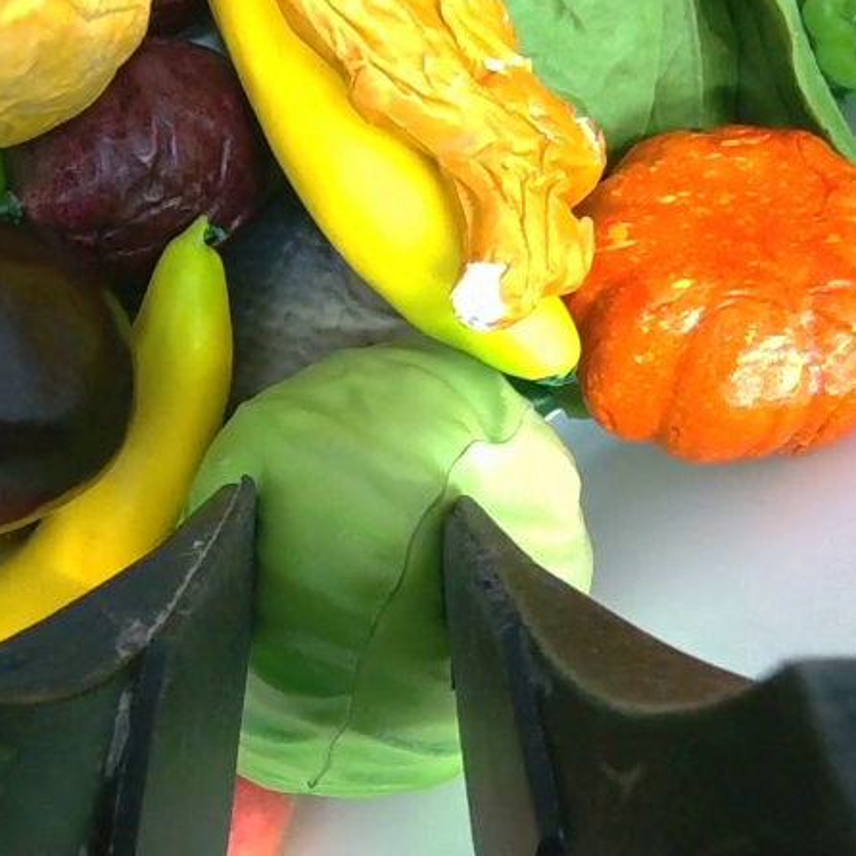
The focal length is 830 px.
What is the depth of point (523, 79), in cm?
14.8
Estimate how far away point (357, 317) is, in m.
0.197
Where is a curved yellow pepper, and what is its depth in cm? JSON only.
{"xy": [367, 183], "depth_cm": 14.8}
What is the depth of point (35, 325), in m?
0.148
